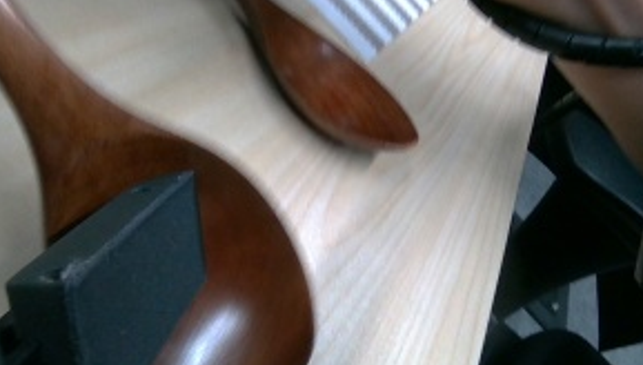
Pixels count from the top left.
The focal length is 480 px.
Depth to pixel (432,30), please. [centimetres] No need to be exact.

27 centimetres

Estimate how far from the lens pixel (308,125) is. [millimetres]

170 millimetres

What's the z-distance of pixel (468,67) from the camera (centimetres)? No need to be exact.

27 centimetres

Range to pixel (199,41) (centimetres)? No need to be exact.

16 centimetres

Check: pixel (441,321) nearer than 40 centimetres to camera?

yep

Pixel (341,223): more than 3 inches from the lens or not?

yep

